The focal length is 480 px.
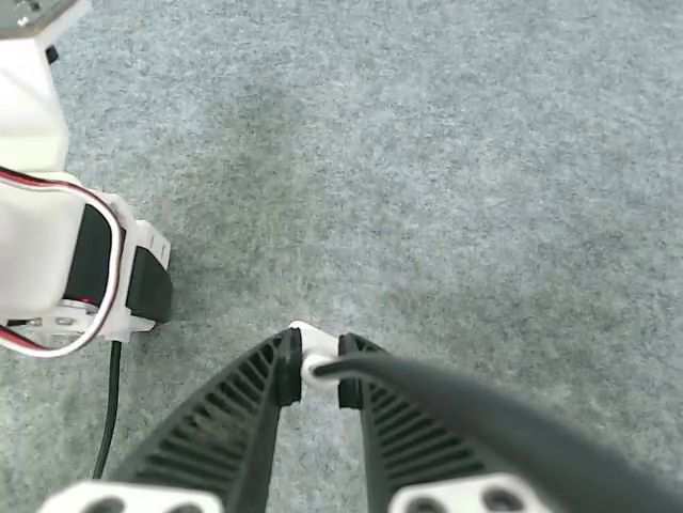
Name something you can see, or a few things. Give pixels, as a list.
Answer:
- small plug [307,344]

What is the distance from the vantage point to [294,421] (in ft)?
0.732

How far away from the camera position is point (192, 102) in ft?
0.972

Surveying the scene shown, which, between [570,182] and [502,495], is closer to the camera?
[502,495]

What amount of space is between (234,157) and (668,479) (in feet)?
0.858

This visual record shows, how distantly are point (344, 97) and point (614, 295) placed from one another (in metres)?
0.180

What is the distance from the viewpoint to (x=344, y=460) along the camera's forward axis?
8.49 inches

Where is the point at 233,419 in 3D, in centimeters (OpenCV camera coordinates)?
(-2.1, 3.4, 9.9)

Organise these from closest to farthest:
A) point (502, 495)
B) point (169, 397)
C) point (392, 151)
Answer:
point (502, 495)
point (169, 397)
point (392, 151)

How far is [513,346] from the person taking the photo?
229 millimetres

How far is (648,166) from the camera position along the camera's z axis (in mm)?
258

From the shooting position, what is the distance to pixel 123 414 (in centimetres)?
23.1

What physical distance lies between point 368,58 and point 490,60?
73 mm

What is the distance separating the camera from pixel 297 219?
0.261 meters

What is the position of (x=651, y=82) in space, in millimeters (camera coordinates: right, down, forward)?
(180, -97, 277)

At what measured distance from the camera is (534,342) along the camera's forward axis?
22.9 centimetres

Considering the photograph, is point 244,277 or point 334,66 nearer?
point 244,277

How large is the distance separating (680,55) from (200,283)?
30.4 cm
